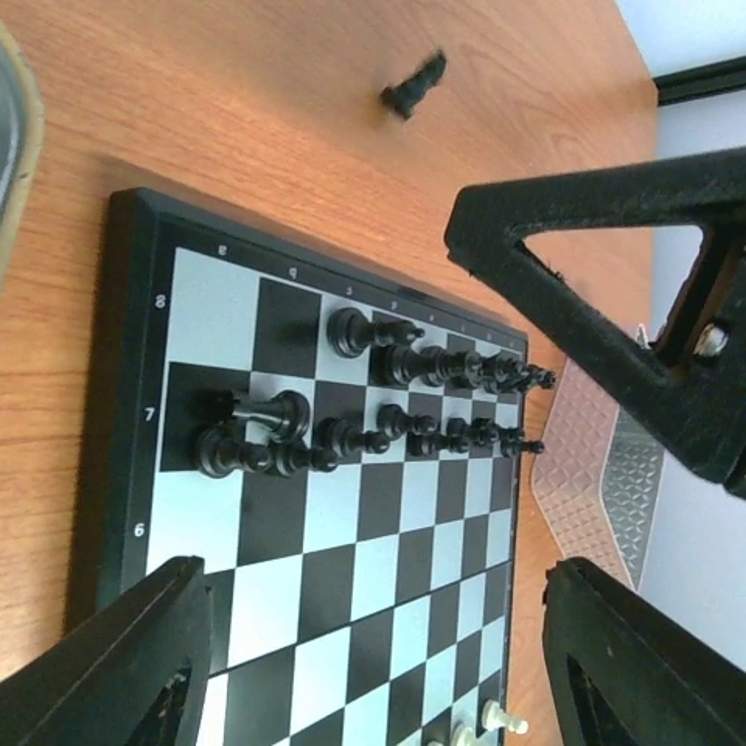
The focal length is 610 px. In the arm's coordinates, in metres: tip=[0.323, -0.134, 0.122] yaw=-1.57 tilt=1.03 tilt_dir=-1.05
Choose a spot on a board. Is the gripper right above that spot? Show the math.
Board: pixel (361, 578)
Where the gripper would land: (35, 509)
Error right in the picture ≈ 0.122 m
Error up in the picture ≈ -0.048 m
Picture right, in the arm's axes = (cos(yaw), sin(yaw)) = (cos(-1.57), sin(-1.57)) = (0.001, -1.000)
Picture up, in the arm's axes = (-sin(yaw), cos(yaw)) = (1.000, 0.001)
Move = error right × picture right + error up × picture up = 0.122 × (0.001, -1.000) + (-0.048) × (1.000, 0.001) = (-0.048, -0.122) m
New position = tip + move = (0.323, -0.134) + (-0.048, -0.122) = (0.275, -0.256) m
Distance to move = √((-0.048)² + (-0.122)²) = 0.131 m
Lined up (within 0.02 m)? 0.131 ≥ 0.02, so no
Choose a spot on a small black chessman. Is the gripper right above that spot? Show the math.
Small black chessman: pixel (285, 415)
Where the gripper would land: (35, 509)
Error right in the picture ≈ 0.069 m
Error up in the picture ≈ 0.022 m
Picture right, in the arm's axes = (cos(yaw), sin(yaw)) = (cos(-1.57), sin(-1.57)) = (0.001, -1.000)
Picture up, in the arm's axes = (-sin(yaw), cos(yaw)) = (1.000, 0.001)
Move = error right × picture right + error up × picture up = 0.069 × (0.001, -1.000) + 0.022 × (1.000, 0.001) = (0.022, -0.069) m
New position = tip + move = (0.323, -0.134) + (0.022, -0.069) = (0.345, -0.203) m
Distance to move = √(0.022² + (-0.069)²) = 0.072 m
Lined up (within 0.02 m)? 0.072 ≥ 0.02, so no
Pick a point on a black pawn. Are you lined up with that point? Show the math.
Black pawn: pixel (223, 454)
Where the gripper would land: (35, 509)
Error right in the picture ≈ 0.043 m
Error up in the picture ≈ 0.012 m
Picture right, in the arm's axes = (cos(yaw), sin(yaw)) = (cos(-1.57), sin(-1.57)) = (0.001, -1.000)
Picture up, in the arm's axes = (-sin(yaw), cos(yaw)) = (1.000, 0.001)
Move = error right × picture right + error up × picture up = 0.043 × (0.001, -1.000) + 0.012 × (1.000, 0.001) = (0.012, -0.043) m
New position = tip + move = (0.323, -0.134) + (0.012, -0.043) = (0.335, -0.177) m
Distance to move = √(0.012² + (-0.043)²) = 0.045 m
Lined up (within 0.02 m)? 0.045 ≥ 0.02, so no
